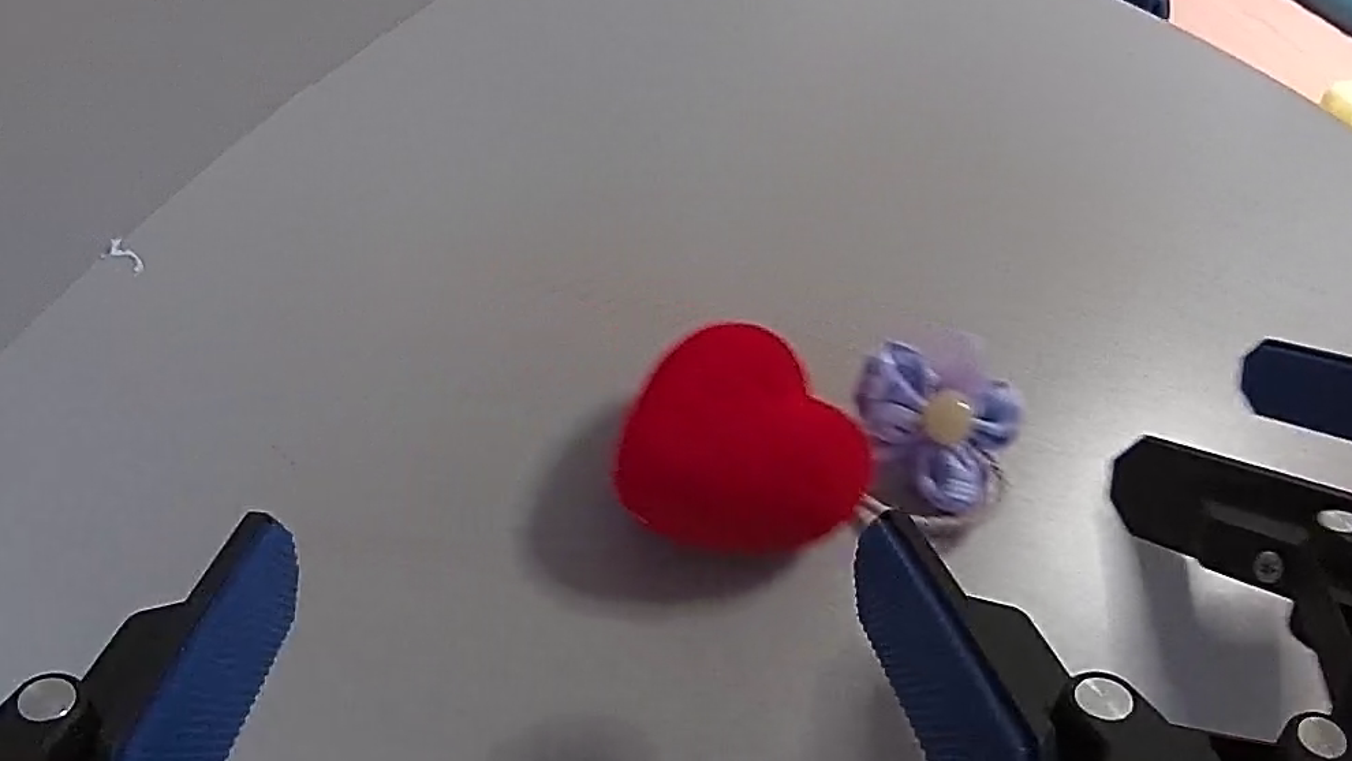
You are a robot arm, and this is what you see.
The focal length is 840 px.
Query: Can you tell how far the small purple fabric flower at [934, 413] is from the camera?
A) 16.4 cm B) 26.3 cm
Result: A) 16.4 cm
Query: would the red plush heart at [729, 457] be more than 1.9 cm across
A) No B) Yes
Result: B) Yes
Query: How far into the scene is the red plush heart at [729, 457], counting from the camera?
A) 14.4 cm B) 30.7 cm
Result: A) 14.4 cm
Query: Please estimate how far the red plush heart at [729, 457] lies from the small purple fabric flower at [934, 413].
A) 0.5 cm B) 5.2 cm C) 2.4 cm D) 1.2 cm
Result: B) 5.2 cm
